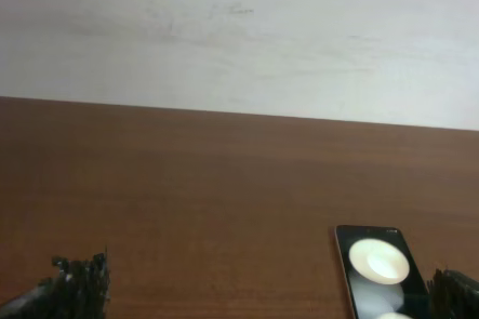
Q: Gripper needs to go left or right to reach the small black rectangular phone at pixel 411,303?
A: right
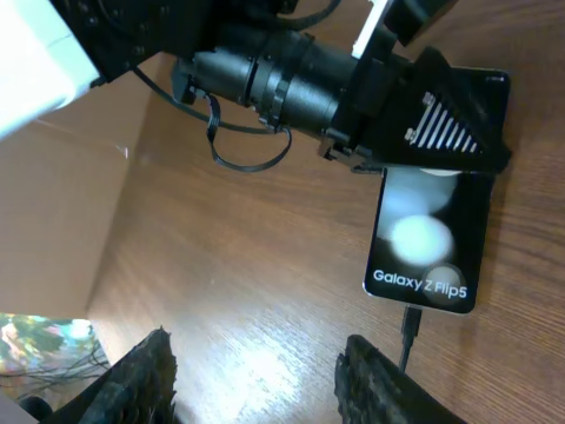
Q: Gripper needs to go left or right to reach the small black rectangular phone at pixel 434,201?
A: right
